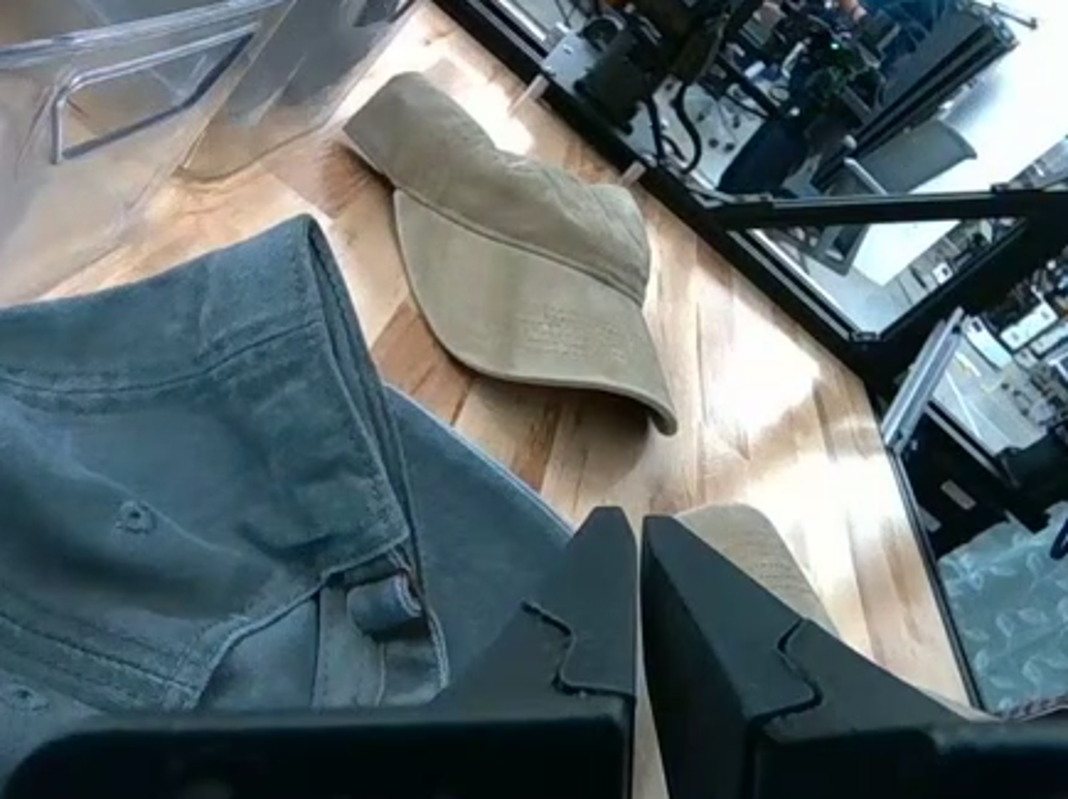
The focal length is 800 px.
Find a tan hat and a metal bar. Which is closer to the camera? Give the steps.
Tan hat: at (525, 239), depth: about 42.0 cm
Metal bar: at (1007, 202), depth: about 66.8 cm
Compare the depths: 42.0 < 66.8
Answer: tan hat
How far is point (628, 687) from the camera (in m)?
0.062
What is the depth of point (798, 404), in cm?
60.9
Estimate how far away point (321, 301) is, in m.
0.202
